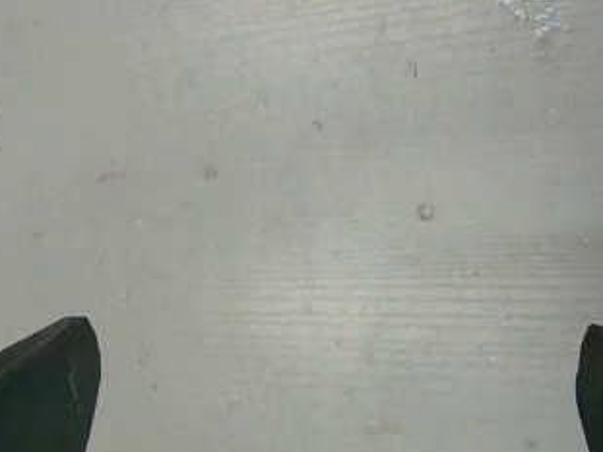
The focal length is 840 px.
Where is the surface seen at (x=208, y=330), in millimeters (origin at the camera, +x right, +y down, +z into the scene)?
(-34, 39, 317)

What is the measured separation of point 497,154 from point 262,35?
0.288ft

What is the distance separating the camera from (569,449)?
0.907 feet

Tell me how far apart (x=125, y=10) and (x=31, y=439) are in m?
0.212

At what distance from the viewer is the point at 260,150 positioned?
0.294 m

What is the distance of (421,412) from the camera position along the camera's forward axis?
0.960 feet

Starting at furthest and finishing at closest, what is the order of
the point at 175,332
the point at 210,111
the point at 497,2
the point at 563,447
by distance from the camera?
the point at 175,332 → the point at 210,111 → the point at 563,447 → the point at 497,2

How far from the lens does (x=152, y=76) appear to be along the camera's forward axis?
0.993 feet

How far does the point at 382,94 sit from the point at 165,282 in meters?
0.109

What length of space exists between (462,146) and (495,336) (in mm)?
64

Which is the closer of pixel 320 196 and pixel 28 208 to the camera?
pixel 320 196

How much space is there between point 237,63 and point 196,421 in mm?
137

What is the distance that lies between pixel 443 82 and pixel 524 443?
0.124 metres

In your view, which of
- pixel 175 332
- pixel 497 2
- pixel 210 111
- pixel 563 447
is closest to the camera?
pixel 497 2

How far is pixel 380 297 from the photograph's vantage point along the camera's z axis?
28.9 centimetres

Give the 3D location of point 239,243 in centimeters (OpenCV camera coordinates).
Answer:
(-2.2, 0.6, 30.4)

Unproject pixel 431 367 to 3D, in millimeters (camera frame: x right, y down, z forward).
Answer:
(45, 49, 288)

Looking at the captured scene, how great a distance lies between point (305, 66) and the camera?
0.282 m

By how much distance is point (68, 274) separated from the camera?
0.333 metres

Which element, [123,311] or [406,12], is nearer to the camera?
[406,12]

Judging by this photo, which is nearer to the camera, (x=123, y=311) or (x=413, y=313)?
(x=413, y=313)

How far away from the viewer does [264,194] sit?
11.69 inches

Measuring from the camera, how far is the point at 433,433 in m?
0.293
